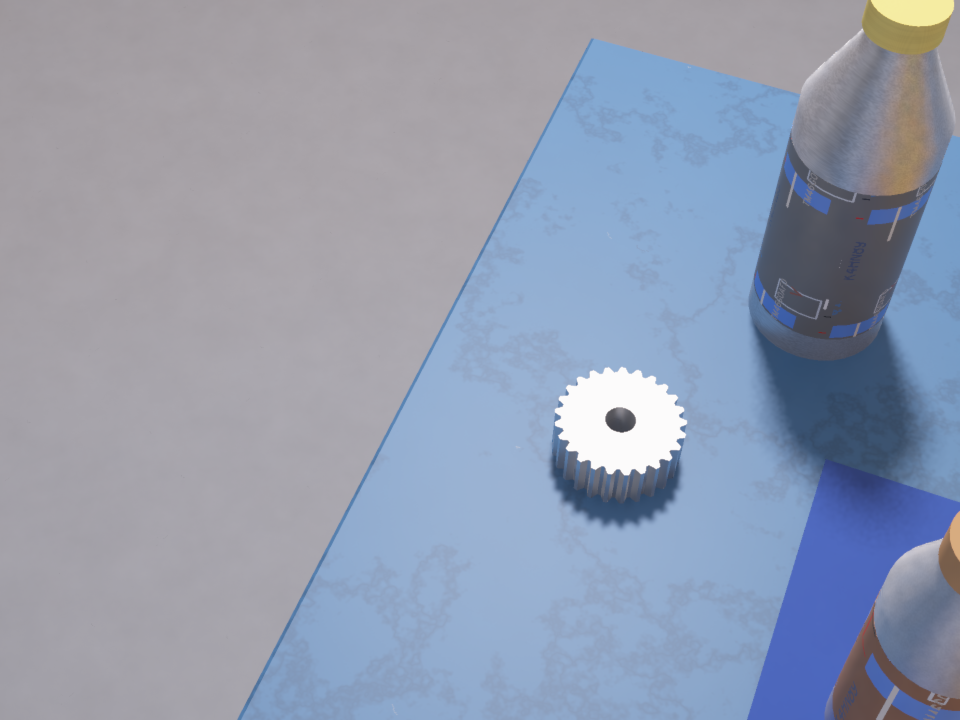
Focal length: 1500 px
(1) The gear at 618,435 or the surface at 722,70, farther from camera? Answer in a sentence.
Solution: Of the gear at 618,435 and the surface at 722,70, the one with the larger depth is the surface at 722,70.
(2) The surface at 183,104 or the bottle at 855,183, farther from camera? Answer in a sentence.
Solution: Of the surface at 183,104 and the bottle at 855,183, the one with the larger depth is the surface at 183,104.
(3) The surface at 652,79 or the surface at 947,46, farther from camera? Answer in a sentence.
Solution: Of the surface at 652,79 and the surface at 947,46, the one with the larger depth is the surface at 947,46.
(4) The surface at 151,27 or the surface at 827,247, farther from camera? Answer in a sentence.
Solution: Of the surface at 151,27 and the surface at 827,247, the one with the larger depth is the surface at 151,27.
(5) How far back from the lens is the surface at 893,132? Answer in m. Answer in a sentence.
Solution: In camera coordinates, the surface at 893,132 has a depth of 0.557 m.
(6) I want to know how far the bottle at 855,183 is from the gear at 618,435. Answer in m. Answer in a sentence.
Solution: The distance of the bottle at 855,183 from the gear at 618,435 is about 0.135 m.
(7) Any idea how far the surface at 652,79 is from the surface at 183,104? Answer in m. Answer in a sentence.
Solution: The distance of the surface at 652,79 from the surface at 183,104 is about 1.368 m.
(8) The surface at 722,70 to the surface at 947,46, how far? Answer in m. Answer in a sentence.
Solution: distance from the surface at 722,70 to the surface at 947,46 is roughly 0.333 m
